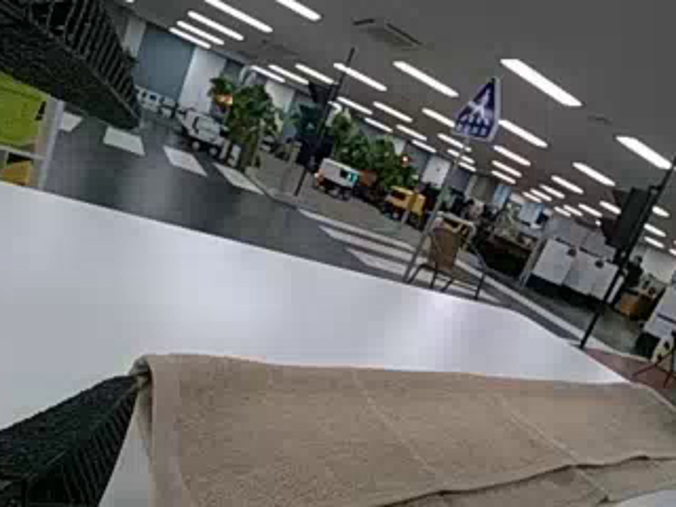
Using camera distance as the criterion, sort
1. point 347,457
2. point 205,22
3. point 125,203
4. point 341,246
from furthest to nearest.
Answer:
1. point 205,22
2. point 341,246
3. point 125,203
4. point 347,457

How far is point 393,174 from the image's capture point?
6.786 metres

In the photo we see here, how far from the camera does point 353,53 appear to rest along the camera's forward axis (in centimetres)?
650.6

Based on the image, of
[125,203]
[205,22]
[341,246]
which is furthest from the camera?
[205,22]

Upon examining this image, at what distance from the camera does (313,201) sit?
22.033 ft

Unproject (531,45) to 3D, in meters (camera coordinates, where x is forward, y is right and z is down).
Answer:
(4.491, 1.889, -2.040)

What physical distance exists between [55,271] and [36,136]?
52.44 inches

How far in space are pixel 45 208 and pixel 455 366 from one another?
56.2 centimetres

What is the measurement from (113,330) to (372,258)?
503.0cm

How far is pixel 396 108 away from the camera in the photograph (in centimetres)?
689.1

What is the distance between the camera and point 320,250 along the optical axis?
480.4cm

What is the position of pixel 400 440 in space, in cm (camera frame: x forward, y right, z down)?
(37.8, 5.1, 15.4)

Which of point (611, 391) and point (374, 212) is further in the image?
point (374, 212)

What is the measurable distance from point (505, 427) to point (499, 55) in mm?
5373

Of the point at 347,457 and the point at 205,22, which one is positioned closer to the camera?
the point at 347,457

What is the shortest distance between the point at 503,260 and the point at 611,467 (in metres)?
6.759

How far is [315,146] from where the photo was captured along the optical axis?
6.655m

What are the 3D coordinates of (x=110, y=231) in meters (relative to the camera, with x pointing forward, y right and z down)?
(0.573, -0.290, -0.028)

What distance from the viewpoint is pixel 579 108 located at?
5.498m

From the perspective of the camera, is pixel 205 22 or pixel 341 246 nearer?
pixel 341 246

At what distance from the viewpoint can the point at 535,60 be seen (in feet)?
15.709

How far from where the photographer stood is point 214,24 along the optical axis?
21.412 feet

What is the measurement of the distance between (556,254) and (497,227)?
913 mm
